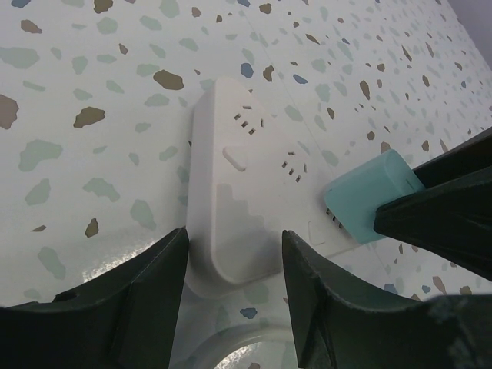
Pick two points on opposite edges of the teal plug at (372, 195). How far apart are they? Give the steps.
Physical size ≈ 4.9 cm
Endpoints: (341, 224), (407, 165)
Size in pixels = √((407 − 341)² + (224 − 165)²) = 89 px
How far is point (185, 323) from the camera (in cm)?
16.4
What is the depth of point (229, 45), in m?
0.251
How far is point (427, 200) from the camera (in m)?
0.135
